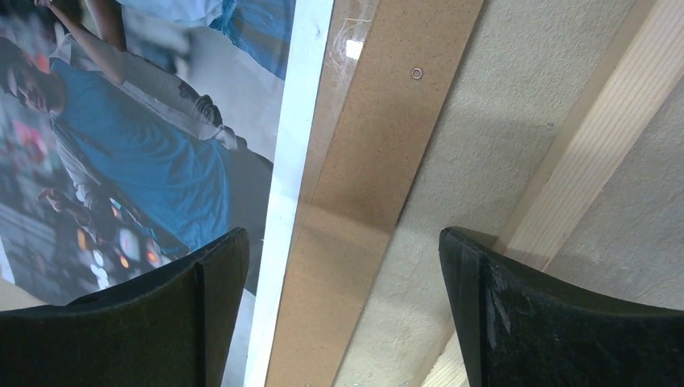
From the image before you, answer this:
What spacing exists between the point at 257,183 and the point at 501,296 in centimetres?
12.6

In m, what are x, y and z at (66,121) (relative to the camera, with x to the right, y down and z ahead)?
(-0.177, -0.049, 0.217)

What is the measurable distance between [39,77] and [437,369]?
11.30 inches

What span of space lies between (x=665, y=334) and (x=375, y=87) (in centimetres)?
11.3

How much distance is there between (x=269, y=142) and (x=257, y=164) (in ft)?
0.049

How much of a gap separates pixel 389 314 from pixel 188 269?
0.110m

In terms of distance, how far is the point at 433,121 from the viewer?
13.2 centimetres

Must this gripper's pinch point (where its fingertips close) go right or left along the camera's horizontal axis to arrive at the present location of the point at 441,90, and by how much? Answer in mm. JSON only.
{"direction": "right", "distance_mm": 36}

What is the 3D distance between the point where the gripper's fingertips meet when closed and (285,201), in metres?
0.041

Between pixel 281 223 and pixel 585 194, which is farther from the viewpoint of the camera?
pixel 281 223

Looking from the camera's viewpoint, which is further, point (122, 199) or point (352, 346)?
point (122, 199)

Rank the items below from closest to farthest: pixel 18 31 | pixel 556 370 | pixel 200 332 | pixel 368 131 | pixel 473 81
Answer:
pixel 556 370 → pixel 200 332 → pixel 473 81 → pixel 368 131 → pixel 18 31

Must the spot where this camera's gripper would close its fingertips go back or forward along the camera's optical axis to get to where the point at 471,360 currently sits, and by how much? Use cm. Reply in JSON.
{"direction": "back", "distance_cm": 3.5}

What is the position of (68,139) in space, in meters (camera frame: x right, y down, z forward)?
(-0.180, -0.039, 0.223)

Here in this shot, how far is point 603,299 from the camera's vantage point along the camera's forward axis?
74 millimetres

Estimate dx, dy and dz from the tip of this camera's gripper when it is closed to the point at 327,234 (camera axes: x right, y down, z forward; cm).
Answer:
(-0.9, 0.2, 2.2)

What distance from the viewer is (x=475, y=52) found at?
0.389 feet

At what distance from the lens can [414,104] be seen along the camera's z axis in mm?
133

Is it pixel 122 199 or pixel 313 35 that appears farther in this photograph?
pixel 122 199

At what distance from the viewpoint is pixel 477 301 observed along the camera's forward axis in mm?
109

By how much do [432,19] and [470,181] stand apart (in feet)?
0.198

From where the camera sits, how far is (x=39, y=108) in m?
0.223

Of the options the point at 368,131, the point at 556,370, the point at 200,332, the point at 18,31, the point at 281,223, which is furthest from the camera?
the point at 18,31

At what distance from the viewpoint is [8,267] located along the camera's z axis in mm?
337

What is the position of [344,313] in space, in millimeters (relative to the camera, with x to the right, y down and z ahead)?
(-2, 61, 187)

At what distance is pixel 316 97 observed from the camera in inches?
5.78

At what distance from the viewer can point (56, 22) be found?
7.37 inches
